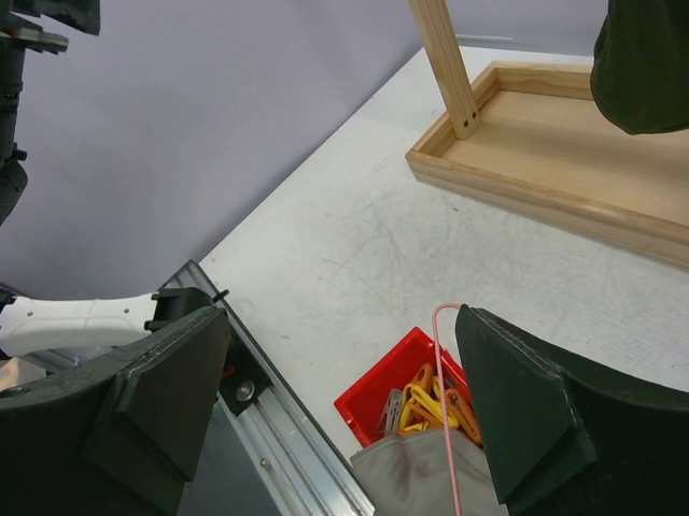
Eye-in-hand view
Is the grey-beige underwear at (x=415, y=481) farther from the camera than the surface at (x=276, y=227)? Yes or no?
no
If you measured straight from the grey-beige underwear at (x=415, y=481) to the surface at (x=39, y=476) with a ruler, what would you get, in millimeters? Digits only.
351
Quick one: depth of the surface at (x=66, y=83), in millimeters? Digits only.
617
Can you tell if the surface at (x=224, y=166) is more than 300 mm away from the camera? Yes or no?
yes
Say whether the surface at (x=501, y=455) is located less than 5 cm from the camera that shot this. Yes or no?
no
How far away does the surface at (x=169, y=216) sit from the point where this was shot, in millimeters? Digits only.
792
